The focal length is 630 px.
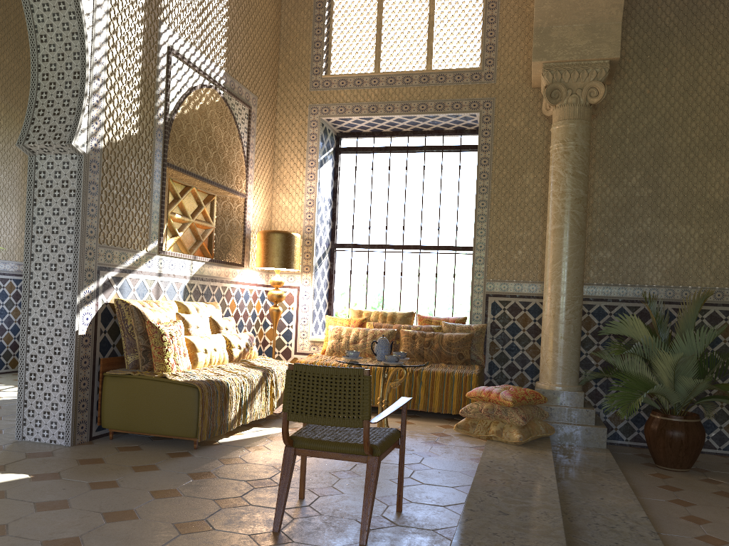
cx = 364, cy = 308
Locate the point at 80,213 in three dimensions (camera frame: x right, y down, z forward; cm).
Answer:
(-299, -99, 663)

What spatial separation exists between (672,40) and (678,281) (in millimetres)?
3752

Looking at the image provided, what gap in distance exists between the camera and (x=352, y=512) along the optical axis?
500cm

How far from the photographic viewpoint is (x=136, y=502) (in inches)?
196

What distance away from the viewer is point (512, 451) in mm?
7514

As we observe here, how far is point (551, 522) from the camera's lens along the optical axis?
5010 millimetres

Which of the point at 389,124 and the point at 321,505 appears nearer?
the point at 321,505

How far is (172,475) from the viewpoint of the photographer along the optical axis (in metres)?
5.76

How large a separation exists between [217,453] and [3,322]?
7686mm

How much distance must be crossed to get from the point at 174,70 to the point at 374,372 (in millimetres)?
5057

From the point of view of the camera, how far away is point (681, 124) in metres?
9.76

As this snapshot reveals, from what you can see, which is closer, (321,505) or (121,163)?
(321,505)

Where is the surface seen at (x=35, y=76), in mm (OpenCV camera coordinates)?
(-3525, -2490, 6763)

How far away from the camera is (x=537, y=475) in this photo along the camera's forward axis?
6.42 meters

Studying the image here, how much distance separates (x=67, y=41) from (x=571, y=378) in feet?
25.4

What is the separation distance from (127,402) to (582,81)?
7580 millimetres

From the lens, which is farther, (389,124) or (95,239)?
(389,124)

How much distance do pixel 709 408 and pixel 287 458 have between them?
7.67 meters

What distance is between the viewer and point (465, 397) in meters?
9.25

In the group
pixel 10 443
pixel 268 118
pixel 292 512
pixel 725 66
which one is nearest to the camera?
pixel 292 512

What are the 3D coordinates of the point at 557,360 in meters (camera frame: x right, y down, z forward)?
(2.85, 0.78, 9.31)

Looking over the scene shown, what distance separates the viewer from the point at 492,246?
10479 mm

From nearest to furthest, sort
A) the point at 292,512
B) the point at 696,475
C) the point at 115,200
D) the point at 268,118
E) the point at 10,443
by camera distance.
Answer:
the point at 292,512, the point at 10,443, the point at 115,200, the point at 696,475, the point at 268,118
